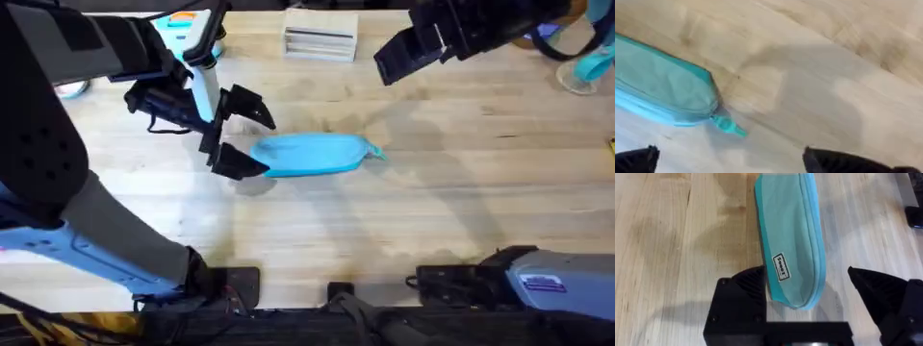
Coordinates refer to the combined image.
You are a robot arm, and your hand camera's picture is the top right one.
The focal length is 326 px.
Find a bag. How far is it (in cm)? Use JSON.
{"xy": [625, 71], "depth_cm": 36.0}
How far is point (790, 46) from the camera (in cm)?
41.0
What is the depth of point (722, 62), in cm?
42.2
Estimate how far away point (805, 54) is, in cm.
41.1
